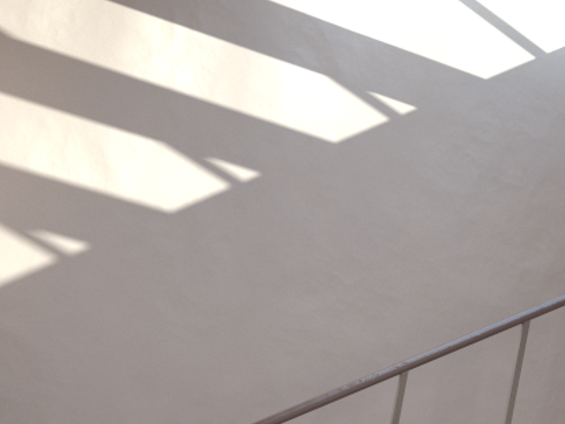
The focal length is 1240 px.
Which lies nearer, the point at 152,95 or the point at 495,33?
the point at 152,95

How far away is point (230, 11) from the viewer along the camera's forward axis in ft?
21.8

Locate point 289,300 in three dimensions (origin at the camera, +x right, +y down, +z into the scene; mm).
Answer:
(26, 420, 6396)

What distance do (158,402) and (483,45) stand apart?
2527mm

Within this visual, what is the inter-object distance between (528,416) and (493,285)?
71 cm

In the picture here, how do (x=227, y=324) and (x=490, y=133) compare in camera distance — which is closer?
(x=227, y=324)

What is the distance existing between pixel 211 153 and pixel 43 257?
955mm

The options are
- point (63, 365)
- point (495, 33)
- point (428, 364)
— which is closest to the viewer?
point (63, 365)

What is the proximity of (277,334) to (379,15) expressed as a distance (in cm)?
168

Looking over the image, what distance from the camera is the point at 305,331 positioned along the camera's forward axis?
6.38m

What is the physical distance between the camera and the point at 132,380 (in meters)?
6.13

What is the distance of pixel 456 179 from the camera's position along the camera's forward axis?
675cm

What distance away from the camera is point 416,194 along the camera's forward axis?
6.68 metres

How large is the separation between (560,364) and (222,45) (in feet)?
7.57

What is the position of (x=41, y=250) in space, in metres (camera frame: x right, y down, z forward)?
(-1.10, 0.20, 6.16)

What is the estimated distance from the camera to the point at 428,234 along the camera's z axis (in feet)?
21.8

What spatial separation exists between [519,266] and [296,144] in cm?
131

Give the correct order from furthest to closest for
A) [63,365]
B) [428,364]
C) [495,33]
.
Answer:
[495,33] > [428,364] > [63,365]

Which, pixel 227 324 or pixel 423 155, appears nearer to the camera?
pixel 227 324

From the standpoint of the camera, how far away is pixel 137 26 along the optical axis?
650 cm

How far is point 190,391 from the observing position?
6180 millimetres

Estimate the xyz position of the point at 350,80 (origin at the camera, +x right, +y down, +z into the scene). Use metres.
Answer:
(0.35, -0.63, 6.72)

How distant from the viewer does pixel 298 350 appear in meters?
6.36
